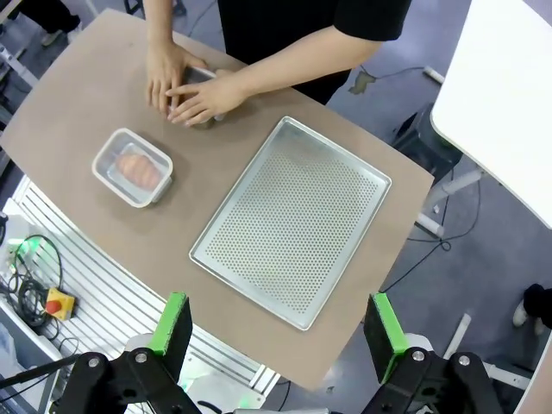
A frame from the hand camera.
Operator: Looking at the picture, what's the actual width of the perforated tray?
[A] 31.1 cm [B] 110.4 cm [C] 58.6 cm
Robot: A
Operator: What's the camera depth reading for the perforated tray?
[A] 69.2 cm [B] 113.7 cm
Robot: A
